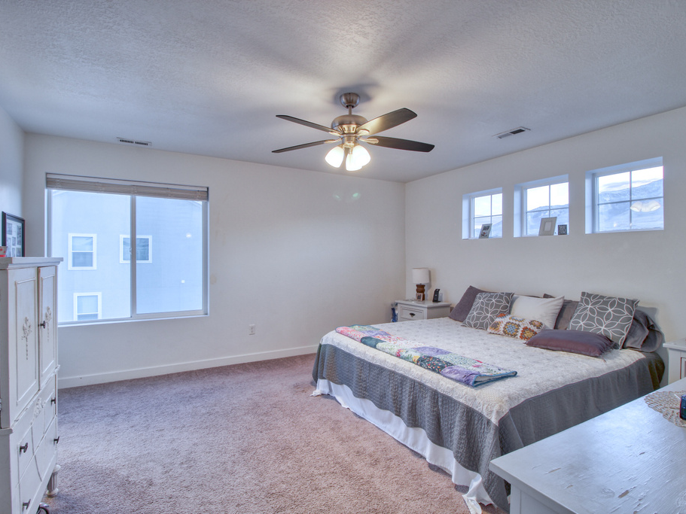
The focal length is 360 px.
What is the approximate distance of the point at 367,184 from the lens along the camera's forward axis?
5216 millimetres

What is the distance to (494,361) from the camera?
2504 mm

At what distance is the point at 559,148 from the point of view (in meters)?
3.55

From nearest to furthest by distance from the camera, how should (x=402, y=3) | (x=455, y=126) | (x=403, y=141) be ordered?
(x=402, y=3)
(x=403, y=141)
(x=455, y=126)

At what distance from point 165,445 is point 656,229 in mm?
4098

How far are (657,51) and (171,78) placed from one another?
2.86 metres

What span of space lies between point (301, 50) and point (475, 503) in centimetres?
256

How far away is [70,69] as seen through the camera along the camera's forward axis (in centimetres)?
219

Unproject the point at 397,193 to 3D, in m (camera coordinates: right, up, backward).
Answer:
(0.84, 0.98, -5.48)

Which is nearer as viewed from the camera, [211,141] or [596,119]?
[596,119]

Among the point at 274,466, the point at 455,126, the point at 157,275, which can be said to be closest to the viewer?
the point at 274,466

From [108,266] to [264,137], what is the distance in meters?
2.14

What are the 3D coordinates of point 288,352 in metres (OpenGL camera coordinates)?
(-0.70, -1.23, -4.61)

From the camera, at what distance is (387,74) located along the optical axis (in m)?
2.23

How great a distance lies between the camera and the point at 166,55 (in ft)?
6.66

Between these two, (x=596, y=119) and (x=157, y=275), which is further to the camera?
(x=157, y=275)

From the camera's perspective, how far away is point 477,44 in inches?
75.9

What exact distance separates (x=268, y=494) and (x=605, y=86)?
10.7ft

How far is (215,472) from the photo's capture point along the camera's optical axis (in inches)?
84.6

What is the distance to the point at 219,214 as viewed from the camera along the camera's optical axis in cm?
419

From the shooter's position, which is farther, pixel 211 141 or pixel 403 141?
pixel 211 141

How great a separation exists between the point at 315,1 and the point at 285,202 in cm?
312

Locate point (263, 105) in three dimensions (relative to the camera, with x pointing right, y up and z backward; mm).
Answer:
(-600, 1146, -2713)
